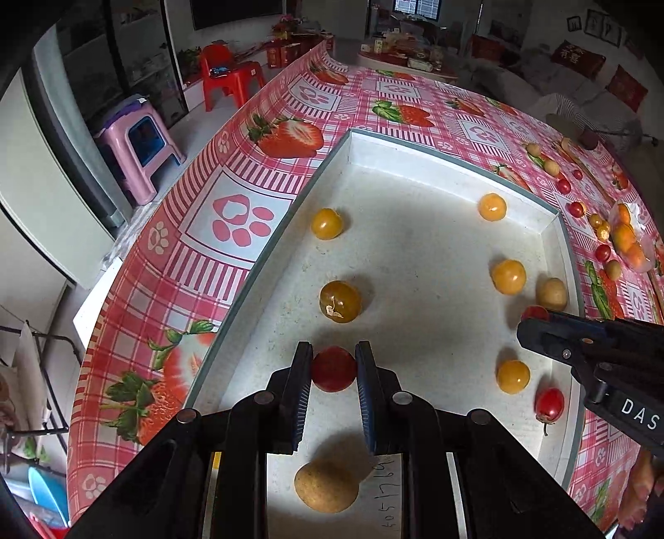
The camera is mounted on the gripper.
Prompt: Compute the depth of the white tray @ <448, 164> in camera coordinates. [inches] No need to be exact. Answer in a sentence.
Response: It's 7 inches away.

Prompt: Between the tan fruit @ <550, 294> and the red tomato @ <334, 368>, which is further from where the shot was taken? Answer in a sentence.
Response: The farther one is the tan fruit.

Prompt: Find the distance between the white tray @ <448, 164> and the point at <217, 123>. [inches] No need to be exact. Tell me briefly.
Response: approx 68 inches

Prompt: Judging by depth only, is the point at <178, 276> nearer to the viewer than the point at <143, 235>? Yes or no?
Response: No

